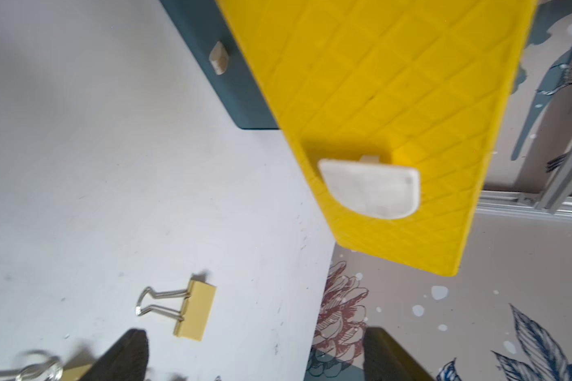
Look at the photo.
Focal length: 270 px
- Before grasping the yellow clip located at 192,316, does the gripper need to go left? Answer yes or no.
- Yes.
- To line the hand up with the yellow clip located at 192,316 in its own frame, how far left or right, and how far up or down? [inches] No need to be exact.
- Left: 3in, down: 6in.
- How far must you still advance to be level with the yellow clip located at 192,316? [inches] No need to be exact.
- Approximately 5in.
